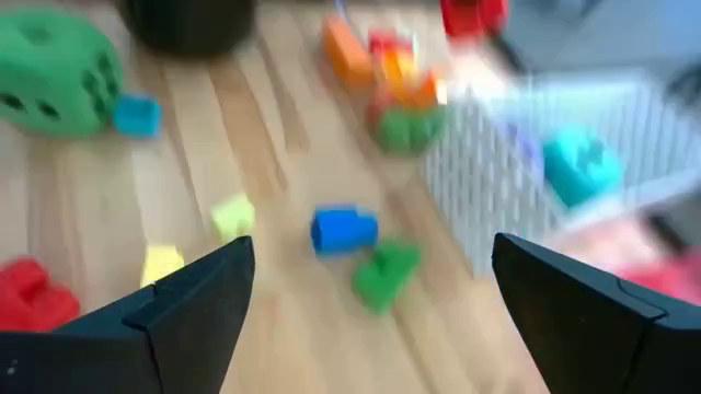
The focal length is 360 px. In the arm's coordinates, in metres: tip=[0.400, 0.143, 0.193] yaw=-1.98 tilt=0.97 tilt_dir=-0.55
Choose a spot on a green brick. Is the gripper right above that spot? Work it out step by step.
Green brick: at (380, 278)
Spot straight below the gripper: (313, 364)
Offset right in the picture ≈ 0.051 m
Offset up in the picture ≈ 0.064 m
Picture right, in the arm's axes = (cos(yaw), sin(yaw)) = (cos(-1.98), sin(-1.98)) = (-0.398, -0.917)
Picture up, in the arm's axes = (-sin(yaw), cos(yaw)) = (0.917, -0.398)
Move = offset right · picture right + offset up · picture up = 0.051 · (-0.398, -0.917) + 0.064 · (0.917, -0.398) = (0.038, -0.072) m
New position = tip + move = (0.400, 0.143) + (0.038, -0.072) = (0.438, 0.071) m
Length of the move = √(0.038² + (-0.072)²) = 0.081 m
Lined up (within 0.02 m)? 0.081 ≥ 0.02, so no
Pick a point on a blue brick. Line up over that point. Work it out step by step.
Blue brick: at (137, 113)
Spot straight below the gripper: (313, 364)
Offset right in the picture ≈ -0.181 m
Offset up in the picture ≈ 0.204 m
Picture right, in the arm's axes = (cos(yaw), sin(yaw)) = (cos(-1.98), sin(-1.98)) = (-0.398, -0.917)
Picture up, in the arm's axes = (-sin(yaw), cos(yaw)) = (0.917, -0.398)
Move = offset right · picture right + offset up · picture up = -0.181 · (-0.398, -0.917) + 0.204 · (0.917, -0.398) = (0.259, 0.085) m
New position = tip + move = (0.400, 0.143) + (0.259, 0.085) = (0.659, 0.228) m
Length of the move = √(0.259² + 0.085²) = 0.273 m
Already lined up (within 0.02 m)? 0.273 ≥ 0.02, so no
